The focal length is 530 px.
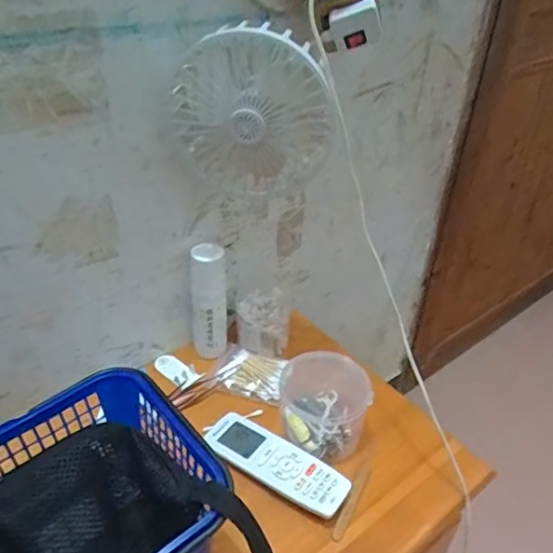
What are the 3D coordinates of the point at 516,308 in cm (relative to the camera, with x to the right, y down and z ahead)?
(67.5, 9.0, 148.0)

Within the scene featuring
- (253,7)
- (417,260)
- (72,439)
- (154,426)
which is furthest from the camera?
(417,260)

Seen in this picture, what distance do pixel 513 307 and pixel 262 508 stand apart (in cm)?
117.7

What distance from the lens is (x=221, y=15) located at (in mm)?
488

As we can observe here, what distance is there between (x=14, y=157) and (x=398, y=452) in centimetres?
47.9

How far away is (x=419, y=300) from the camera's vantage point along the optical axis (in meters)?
1.060

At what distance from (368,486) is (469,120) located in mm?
612

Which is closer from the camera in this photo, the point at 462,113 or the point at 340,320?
the point at 462,113

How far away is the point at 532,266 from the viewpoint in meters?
1.393

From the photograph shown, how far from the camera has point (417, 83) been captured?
722 mm

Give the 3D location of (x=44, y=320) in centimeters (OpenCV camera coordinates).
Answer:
(-24.1, 4.6, 54.5)

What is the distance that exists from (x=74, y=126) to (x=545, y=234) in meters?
1.216

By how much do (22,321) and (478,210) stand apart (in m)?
0.864

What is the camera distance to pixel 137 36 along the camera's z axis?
0.448 metres

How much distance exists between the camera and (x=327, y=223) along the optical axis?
2.461 ft

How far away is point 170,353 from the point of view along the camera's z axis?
0.688m

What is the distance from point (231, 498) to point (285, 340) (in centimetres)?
31.6

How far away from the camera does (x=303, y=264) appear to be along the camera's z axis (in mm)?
765

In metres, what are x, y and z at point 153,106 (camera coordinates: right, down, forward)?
(-0.114, -0.158, 0.488)

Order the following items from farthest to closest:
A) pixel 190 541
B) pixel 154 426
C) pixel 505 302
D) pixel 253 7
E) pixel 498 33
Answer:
pixel 505 302, pixel 498 33, pixel 253 7, pixel 154 426, pixel 190 541

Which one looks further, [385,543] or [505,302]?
[505,302]

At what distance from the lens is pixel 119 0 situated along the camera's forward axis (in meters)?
0.423

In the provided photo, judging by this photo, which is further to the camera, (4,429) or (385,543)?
(385,543)
